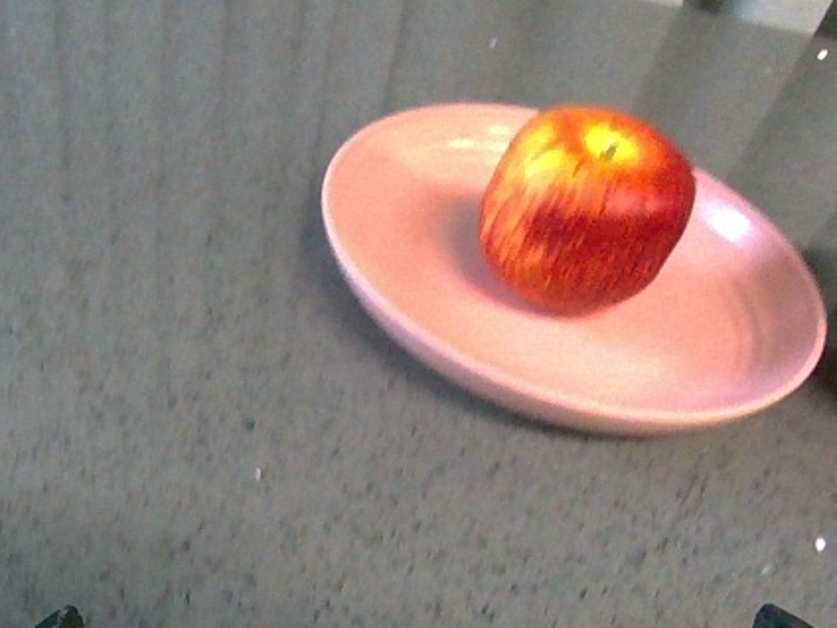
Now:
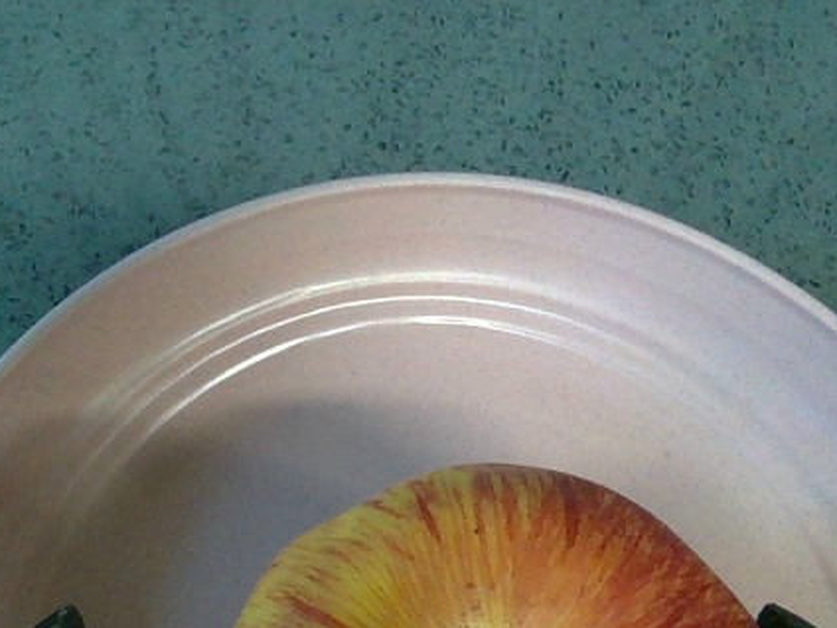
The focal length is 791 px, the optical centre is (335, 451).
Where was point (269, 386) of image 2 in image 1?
[471, 176]
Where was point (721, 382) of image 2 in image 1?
hidden
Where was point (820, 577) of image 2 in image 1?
[707, 275]
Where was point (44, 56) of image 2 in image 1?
[357, 77]
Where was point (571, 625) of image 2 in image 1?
[619, 125]
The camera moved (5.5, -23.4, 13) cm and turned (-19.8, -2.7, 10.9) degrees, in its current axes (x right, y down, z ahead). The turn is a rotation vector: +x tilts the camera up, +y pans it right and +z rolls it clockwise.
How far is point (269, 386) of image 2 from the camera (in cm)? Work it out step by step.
Match in image 1: (471, 176)
Lens distortion: small
Without the rotation = (471, 176) rotated by (19.8, 2.7, -10.9) degrees = (447, -224)
Parallax in y = -224 - 386 = -610 px
Pixels from centre = -224 - 451 = -675 px
Depth = (focal length * move down - pixels from centre * move ahead) / parallax = (791 * (-23.4) - (-675) * 13) / (-610) = (-18509.4 - (-8775)) / (-610) = -9734.4 / (-610) = 16.0 cm
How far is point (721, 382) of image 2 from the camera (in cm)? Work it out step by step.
Match in image 1: hidden, so can't triangulate
Depth: about 15.4 cm
